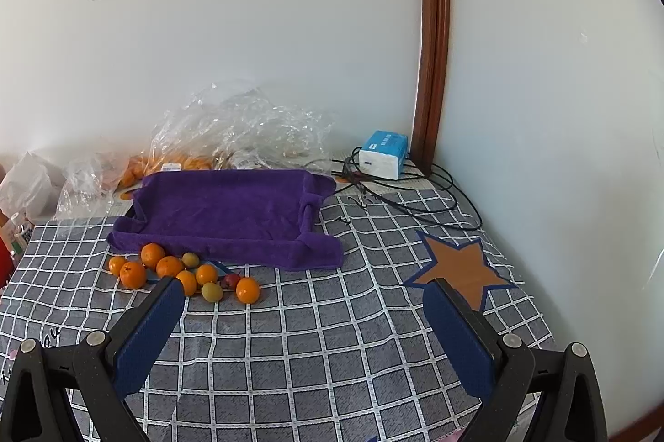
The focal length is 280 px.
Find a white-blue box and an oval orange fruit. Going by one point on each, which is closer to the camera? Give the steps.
White-blue box: pixel (383, 154), depth ≈ 56.6 cm
Oval orange fruit: pixel (132, 273), depth ≈ 33.2 cm
Depths: 33.2 < 56.6
Closer to the camera: oval orange fruit
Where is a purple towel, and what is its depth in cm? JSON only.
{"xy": [231, 215], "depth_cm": 48.2}
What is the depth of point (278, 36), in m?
0.559
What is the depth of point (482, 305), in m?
0.310
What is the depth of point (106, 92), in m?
0.549
